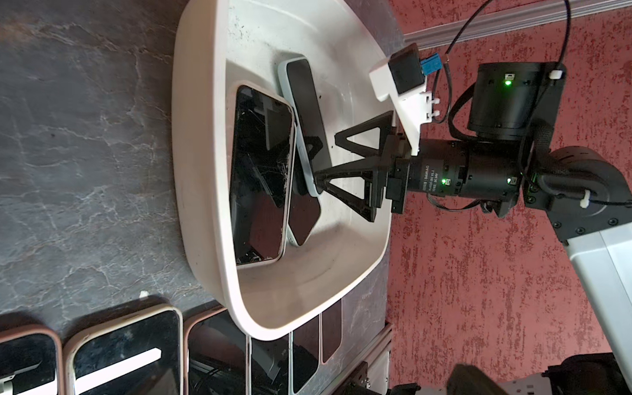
Please compute the straight-line distance between the pale-cased phone at (305, 98) and the spot at (46, 144). (Unit: cm)

25.4 cm

Between the off-white storage box at (193, 192) and the spot at (385, 313), how far is it (cm)?

75.5 cm

distance from camera to the off-white storage box at (193, 192) (cm)?

18.9 cm

